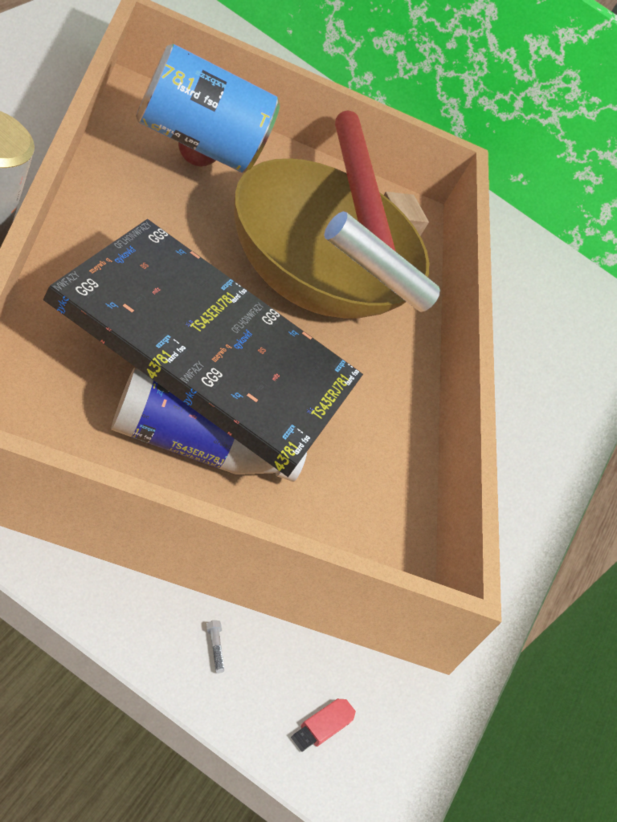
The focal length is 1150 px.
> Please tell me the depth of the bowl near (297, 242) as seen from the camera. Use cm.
~108.0 centimetres.
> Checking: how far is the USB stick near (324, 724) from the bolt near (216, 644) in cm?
~8.7 centimetres.
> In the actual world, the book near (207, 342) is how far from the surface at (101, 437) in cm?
~10.5 centimetres.
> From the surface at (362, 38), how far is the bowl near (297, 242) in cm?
~33.4 centimetres.
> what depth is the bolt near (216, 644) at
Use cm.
~75.4 centimetres.
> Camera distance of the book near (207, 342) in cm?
~85.4 centimetres.
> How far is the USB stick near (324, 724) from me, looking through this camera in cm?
~74.7 centimetres.
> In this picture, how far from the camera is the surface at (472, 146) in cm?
~119.6 centimetres.
